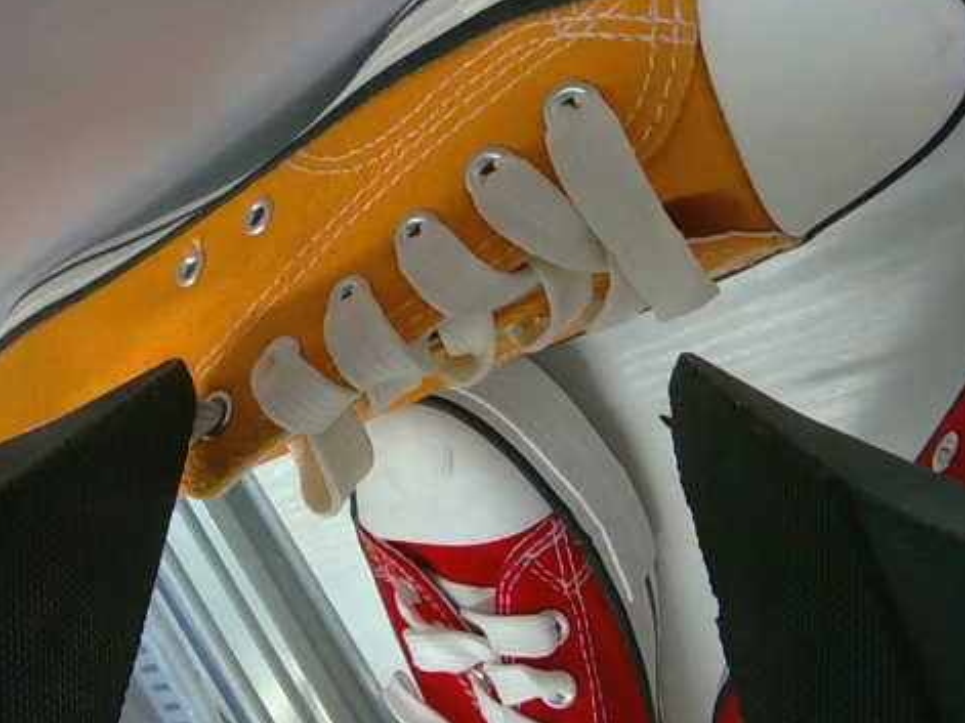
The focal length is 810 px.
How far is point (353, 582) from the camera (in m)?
0.306
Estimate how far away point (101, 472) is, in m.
0.109
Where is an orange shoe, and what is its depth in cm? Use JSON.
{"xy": [679, 64], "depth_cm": 12.3}
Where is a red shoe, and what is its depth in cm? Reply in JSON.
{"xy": [507, 537], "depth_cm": 20.4}
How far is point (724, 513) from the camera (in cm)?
12.0
